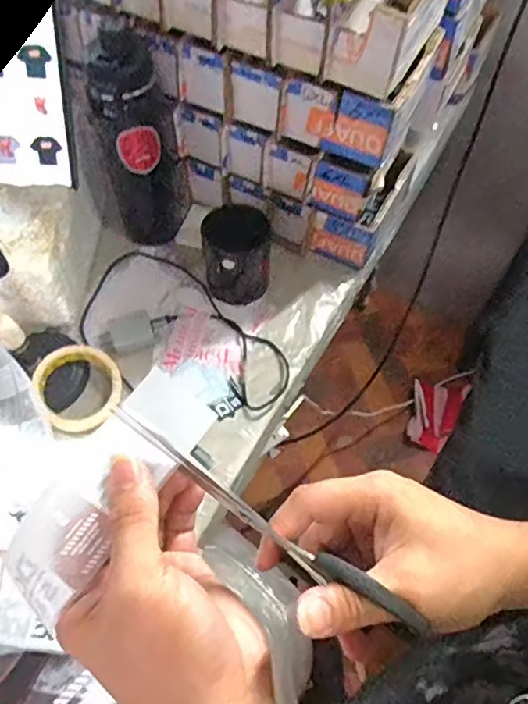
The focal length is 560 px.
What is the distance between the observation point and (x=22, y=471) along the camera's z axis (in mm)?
587

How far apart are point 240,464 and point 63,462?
186 millimetres

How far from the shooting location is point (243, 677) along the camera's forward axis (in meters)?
0.24

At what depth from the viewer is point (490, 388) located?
0.52 metres

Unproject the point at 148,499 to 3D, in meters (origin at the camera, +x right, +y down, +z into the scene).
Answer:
(-0.051, 0.066, 0.252)

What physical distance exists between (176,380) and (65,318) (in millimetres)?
156

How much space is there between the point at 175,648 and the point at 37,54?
63.8cm

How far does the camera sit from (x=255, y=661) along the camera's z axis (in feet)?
0.82

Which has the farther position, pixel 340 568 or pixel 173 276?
pixel 173 276

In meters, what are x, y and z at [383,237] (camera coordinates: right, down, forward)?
(0.162, -0.155, 0.765)

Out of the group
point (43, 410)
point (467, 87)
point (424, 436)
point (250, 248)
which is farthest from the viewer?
point (424, 436)

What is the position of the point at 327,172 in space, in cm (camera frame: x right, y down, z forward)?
(7.1, -20.2, 63.3)

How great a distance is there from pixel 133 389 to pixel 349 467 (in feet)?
2.96

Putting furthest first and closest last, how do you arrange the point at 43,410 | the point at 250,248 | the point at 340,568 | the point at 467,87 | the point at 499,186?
the point at 499,186 → the point at 467,87 → the point at 250,248 → the point at 43,410 → the point at 340,568

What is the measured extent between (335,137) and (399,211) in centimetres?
21.6

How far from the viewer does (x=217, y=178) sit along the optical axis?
2.436 ft

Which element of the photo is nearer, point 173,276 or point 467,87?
point 173,276

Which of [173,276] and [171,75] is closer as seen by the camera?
[171,75]

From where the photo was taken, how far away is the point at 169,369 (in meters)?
0.67

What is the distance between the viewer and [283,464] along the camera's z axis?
142.5 centimetres

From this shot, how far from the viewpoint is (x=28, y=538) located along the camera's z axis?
0.841 feet

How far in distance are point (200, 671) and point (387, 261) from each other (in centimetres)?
121.5

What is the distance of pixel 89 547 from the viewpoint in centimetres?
25.5
